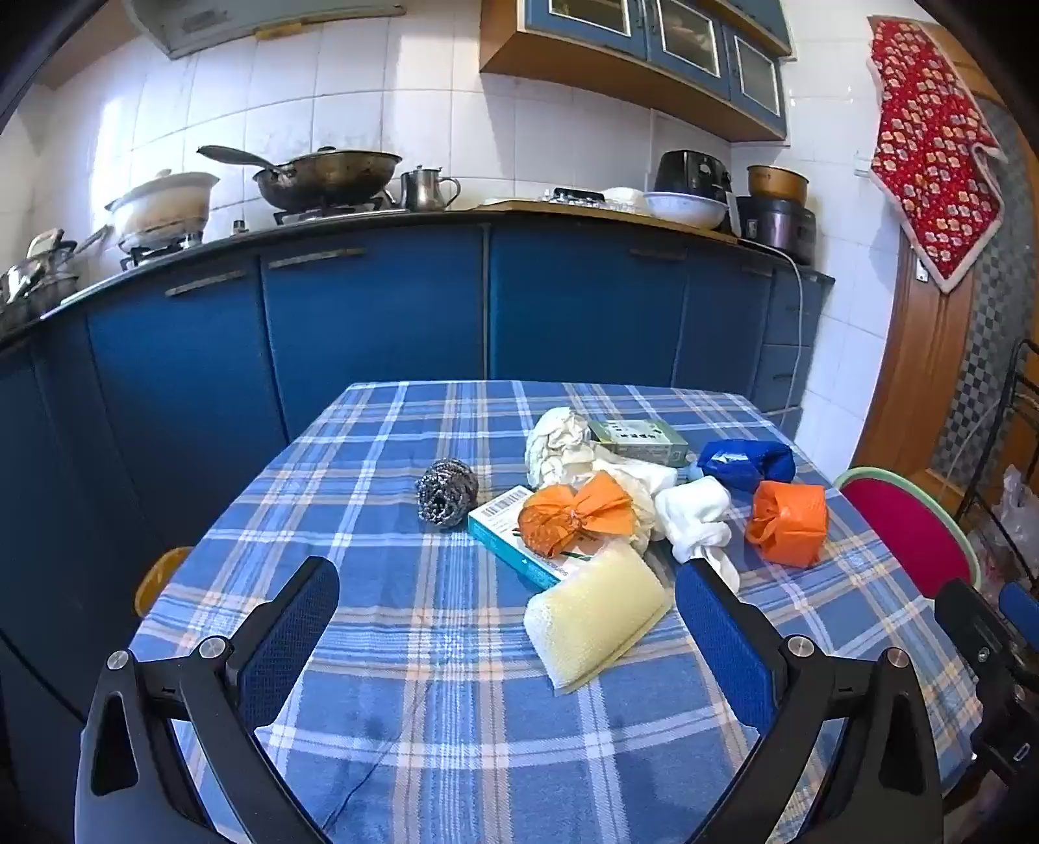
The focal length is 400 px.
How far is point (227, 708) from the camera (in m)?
0.04
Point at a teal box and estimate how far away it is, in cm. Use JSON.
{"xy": [513, 542], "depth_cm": 24.2}
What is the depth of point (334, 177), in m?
0.59
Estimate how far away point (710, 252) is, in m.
0.78
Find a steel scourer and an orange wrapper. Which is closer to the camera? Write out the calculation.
Steel scourer: at (447, 492), depth ≈ 26.3 cm
Orange wrapper: at (575, 513), depth ≈ 23.0 cm
Depths: 23.0 < 26.3
Answer: orange wrapper
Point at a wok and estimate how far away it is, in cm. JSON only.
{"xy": [325, 173], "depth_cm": 57.7}
